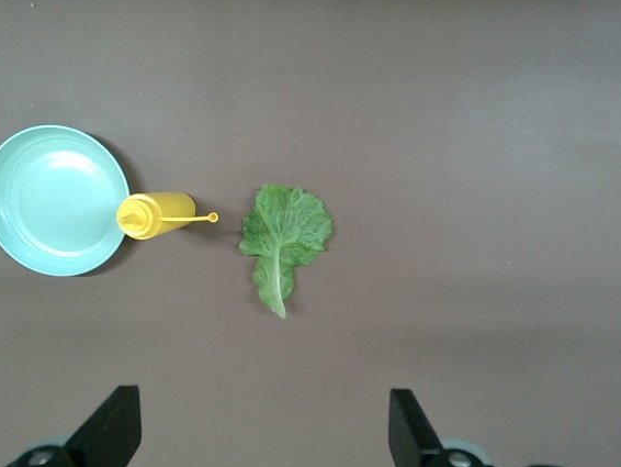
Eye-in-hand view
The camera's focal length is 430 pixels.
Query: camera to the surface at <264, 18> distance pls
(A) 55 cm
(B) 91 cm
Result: A
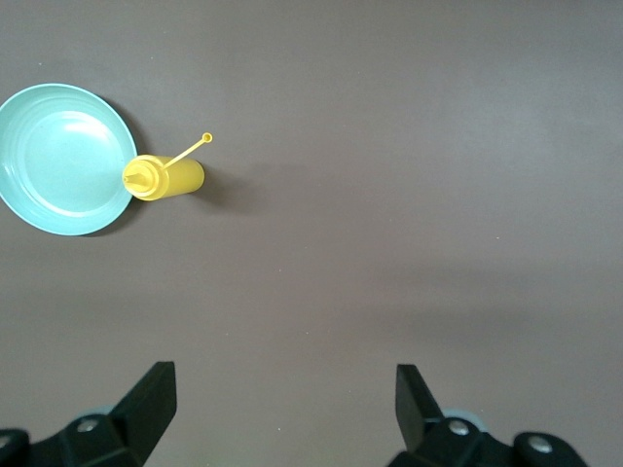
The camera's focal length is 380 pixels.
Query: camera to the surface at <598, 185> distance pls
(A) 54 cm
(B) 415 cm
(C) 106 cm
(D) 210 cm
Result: A
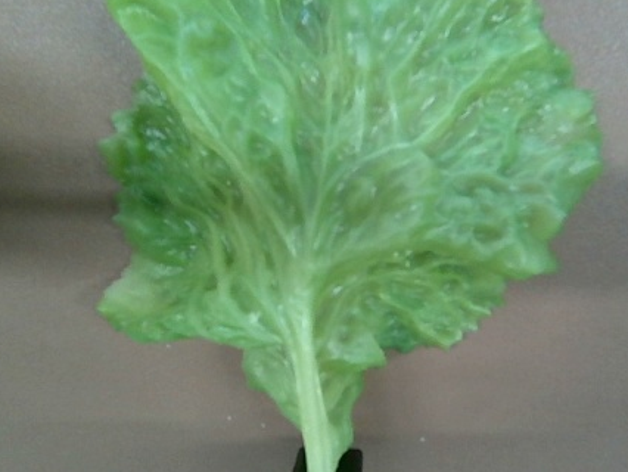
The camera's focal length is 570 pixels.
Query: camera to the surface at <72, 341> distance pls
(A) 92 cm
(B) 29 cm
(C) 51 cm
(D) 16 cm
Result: D
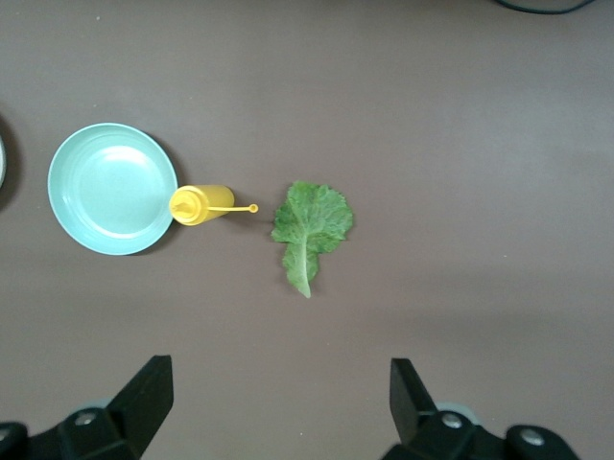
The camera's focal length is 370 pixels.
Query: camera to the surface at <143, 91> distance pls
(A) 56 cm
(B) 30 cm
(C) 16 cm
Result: A
